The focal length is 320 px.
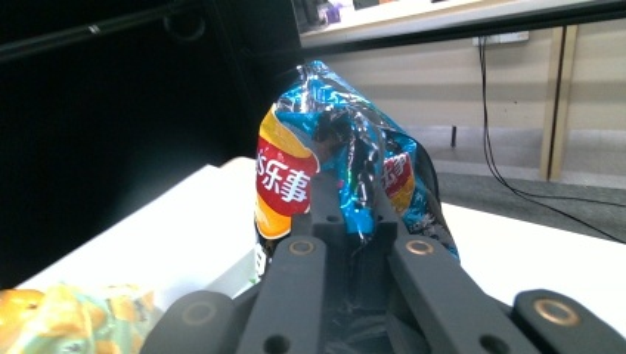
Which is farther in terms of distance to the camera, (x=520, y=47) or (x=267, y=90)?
(x=267, y=90)

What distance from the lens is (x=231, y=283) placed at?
0.34 metres

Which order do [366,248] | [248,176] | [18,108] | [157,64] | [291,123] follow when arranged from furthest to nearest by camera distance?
[157,64] > [18,108] > [248,176] > [291,123] > [366,248]

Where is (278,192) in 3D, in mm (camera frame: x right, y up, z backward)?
(-15, -7, -140)

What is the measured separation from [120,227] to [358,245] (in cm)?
59.7

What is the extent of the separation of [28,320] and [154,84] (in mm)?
1367

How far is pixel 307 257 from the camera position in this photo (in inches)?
2.71

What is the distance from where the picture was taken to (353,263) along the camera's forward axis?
8.6cm

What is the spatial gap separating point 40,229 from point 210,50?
102.2 centimetres

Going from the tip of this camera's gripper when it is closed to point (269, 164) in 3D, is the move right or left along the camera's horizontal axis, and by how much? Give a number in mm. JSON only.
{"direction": "left", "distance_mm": 28}

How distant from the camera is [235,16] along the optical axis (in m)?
1.42

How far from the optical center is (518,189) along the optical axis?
54.00 inches

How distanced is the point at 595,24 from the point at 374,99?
856mm

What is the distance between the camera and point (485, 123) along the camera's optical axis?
53.58 inches

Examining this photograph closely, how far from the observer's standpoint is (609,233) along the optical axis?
1091 millimetres

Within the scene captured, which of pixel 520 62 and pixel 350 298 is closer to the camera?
pixel 350 298

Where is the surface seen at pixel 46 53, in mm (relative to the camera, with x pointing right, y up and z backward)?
(-926, 427, -1110)

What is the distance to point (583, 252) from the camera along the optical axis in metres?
0.30

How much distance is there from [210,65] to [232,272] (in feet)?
4.81

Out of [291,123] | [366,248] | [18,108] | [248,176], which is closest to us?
[366,248]

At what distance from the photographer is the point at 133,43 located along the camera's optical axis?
131.8cm

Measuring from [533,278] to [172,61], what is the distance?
155.4cm

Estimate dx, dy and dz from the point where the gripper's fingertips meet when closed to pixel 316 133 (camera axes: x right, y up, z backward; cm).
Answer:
(-0.7, 2.3, -1.3)

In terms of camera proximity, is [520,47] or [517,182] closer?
[520,47]

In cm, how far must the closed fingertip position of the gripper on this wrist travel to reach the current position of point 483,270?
26.5

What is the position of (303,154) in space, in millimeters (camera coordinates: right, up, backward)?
(-4, 9, -130)

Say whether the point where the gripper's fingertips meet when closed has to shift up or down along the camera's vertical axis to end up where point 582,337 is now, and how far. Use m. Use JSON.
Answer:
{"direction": "down", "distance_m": 0.018}
